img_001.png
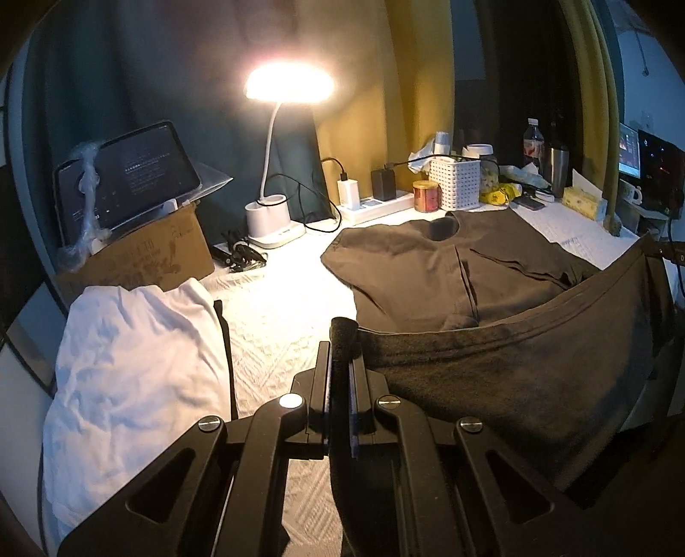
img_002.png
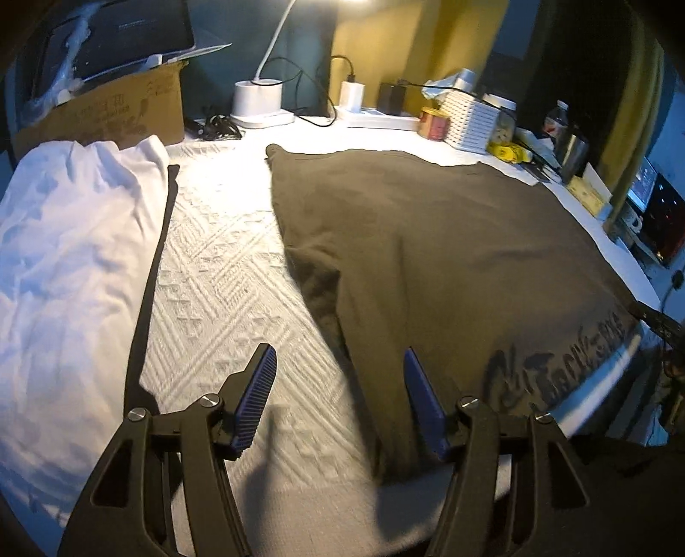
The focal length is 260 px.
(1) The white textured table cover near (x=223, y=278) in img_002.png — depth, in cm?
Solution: The depth of the white textured table cover near (x=223, y=278) in img_002.png is 16.7 centimeters.
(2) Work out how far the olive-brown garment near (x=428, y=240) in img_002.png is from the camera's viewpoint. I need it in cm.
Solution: The depth of the olive-brown garment near (x=428, y=240) in img_002.png is 20.7 centimeters.
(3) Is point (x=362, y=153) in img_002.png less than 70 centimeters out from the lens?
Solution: yes
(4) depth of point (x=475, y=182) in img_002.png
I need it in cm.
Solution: The distance between the camera and point (x=475, y=182) in img_002.png comes out to 32.2 centimeters.
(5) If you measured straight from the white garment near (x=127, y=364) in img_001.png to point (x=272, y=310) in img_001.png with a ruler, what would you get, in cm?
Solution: As the crow flies, the white garment near (x=127, y=364) in img_001.png to point (x=272, y=310) in img_001.png is 19.4 centimeters.
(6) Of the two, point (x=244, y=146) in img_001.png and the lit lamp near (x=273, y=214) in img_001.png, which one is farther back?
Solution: Of point (x=244, y=146) in img_001.png and the lit lamp near (x=273, y=214) in img_001.png, the one sitting further away is the lit lamp near (x=273, y=214) in img_001.png.
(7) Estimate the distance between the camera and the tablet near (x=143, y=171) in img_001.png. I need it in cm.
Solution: Along the camera's viewing axis, the tablet near (x=143, y=171) in img_001.png is 29.8 centimeters out.
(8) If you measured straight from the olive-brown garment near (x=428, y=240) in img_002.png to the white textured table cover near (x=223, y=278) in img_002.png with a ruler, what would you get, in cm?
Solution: The segment joining the olive-brown garment near (x=428, y=240) in img_002.png and the white textured table cover near (x=223, y=278) in img_002.png has a length of 16.0 centimeters.
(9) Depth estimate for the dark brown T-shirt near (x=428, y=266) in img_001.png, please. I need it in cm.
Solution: The depth at the dark brown T-shirt near (x=428, y=266) in img_001.png is 35.4 centimeters.
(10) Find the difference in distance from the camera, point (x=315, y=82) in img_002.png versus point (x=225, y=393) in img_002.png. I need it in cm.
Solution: From the camera, point (x=315, y=82) in img_002.png is more distant than point (x=225, y=393) in img_002.png by 31.5 centimeters.
